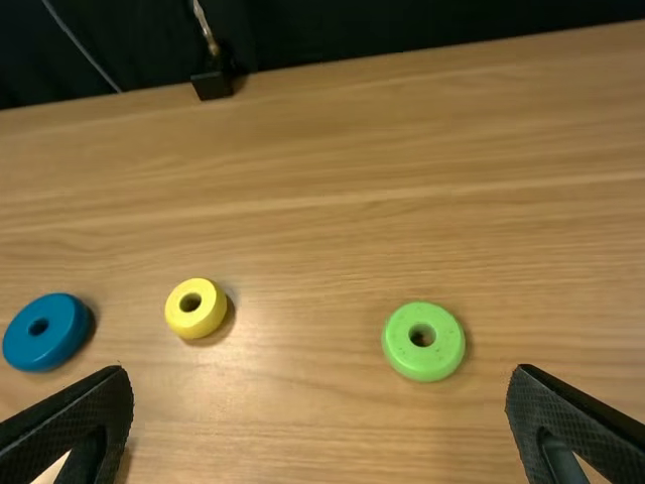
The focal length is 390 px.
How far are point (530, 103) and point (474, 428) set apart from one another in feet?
1.030

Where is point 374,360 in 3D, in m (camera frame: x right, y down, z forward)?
(0.040, 0.081, 0.270)

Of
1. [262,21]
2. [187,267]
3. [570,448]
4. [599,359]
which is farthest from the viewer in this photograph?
[262,21]

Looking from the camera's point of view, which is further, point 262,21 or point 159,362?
point 262,21

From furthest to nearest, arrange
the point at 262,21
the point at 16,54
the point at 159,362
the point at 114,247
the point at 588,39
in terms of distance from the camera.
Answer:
the point at 16,54
the point at 262,21
the point at 588,39
the point at 114,247
the point at 159,362

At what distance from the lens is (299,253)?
1.095 ft

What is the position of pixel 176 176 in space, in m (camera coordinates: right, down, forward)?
(-0.151, -0.072, 0.423)

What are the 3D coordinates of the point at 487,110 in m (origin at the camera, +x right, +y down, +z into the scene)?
(0.172, -0.134, 0.389)

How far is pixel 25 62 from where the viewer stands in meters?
0.604

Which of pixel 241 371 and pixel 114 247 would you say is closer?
pixel 241 371

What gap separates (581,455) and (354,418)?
198 millimetres

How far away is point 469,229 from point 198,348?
23.4 centimetres

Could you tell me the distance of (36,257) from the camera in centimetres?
39.5

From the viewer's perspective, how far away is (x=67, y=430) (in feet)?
0.238

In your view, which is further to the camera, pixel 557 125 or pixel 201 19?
pixel 201 19

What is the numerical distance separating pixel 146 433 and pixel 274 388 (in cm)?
9.5

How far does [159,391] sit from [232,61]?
0.413 meters

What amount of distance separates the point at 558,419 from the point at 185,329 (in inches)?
10.39

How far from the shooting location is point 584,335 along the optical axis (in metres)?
0.253

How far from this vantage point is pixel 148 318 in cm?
32.7

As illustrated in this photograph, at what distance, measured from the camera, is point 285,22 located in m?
0.543

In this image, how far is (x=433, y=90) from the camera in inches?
16.66

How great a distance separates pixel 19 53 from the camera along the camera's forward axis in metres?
0.596
